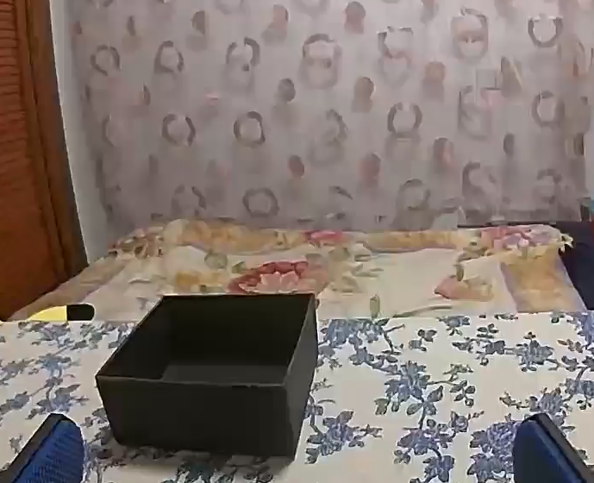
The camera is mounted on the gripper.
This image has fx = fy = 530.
Q: the depth at point <405, 303>? No need to be exact.
A: The depth is 4 ft.
Q: From where this photo was taken, how far away is point <560, 133>? No need to be exact.
A: I'd estimate 7 ft.
Q: Let me know the depth of point <365, 202>. No need to be exact.
A: Point <365, 202> sits about 7 ft away.
Q: Is point <9, 49> set back farther from the camera than point <324, 47>? (Y/N)
A: N.
Q: Does point <554, 235> sit beyond the 2 ft mark from the camera? (Y/N)
A: Y.
Q: Given 10 ft, is point <509, 25> nearer the camera than that? (Y/N)
A: Y.
